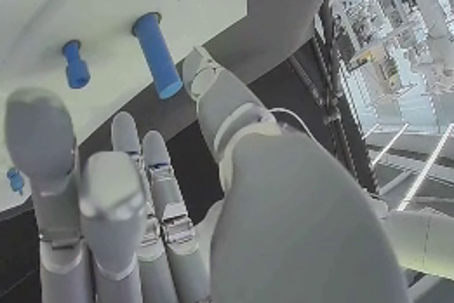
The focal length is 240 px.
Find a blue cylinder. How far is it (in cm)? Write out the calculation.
Location: (145, 28)
Endpoints: (143, 17), (170, 96)
Size in the image = √((170 - 143)² + (96 - 17)²) = 83 px
Physical size ≈ 4.5 cm
Depth = focal length × physical size / size in the image = 240 × 4.5 / 83 = 13.0 cm
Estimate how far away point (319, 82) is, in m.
0.684
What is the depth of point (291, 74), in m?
0.669
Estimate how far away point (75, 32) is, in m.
0.104
